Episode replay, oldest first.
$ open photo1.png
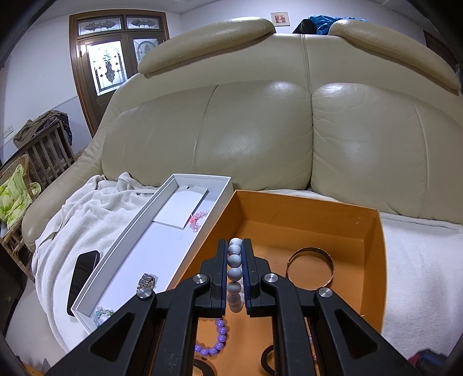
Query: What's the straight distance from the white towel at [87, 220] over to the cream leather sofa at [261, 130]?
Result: 44.7cm
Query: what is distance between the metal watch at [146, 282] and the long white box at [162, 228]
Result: 10.9cm
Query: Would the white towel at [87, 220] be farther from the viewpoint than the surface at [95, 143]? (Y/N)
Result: N
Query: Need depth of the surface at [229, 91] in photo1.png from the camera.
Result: 37.3cm
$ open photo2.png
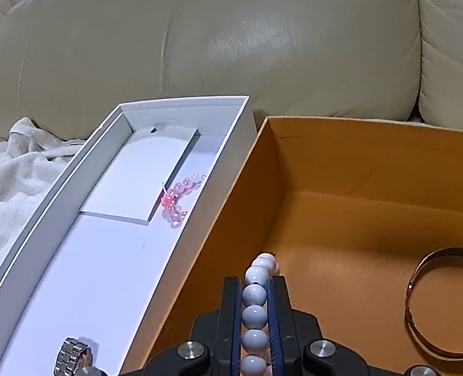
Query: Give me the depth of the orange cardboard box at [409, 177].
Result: 16.9cm
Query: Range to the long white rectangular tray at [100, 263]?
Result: 21.6cm
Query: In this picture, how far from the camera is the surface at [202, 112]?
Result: 27.5cm
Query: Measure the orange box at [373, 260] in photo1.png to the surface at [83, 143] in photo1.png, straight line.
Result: 281.7cm
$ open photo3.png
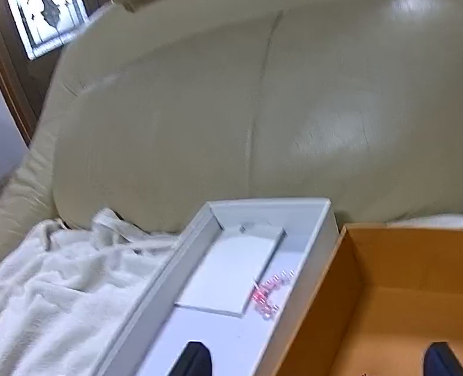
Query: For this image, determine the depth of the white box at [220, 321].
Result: 28.8cm
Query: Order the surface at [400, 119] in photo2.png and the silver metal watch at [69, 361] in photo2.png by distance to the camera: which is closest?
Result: the silver metal watch at [69, 361] in photo2.png
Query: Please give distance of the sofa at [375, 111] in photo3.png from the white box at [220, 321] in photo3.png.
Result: 23.4cm
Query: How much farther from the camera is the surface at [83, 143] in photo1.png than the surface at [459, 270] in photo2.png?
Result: 157.9cm
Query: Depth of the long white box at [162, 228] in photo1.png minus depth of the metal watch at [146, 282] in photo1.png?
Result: 8.9cm
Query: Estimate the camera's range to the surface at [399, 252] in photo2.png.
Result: 16.3cm
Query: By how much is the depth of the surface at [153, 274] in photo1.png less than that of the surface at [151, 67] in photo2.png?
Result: 8.0cm
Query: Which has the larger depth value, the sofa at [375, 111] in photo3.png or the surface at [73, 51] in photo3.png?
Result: the surface at [73, 51] in photo3.png
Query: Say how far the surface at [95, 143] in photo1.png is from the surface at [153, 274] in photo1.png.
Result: 71.0cm
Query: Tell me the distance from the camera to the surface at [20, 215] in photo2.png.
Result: 28.5cm
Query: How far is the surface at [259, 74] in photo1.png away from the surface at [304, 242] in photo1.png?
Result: 41.2cm
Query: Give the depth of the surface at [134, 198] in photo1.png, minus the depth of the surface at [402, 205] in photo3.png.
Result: 6.8cm
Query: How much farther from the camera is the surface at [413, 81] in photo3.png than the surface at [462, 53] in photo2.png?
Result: 9.5cm
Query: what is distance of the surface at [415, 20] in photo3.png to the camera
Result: 32.6cm
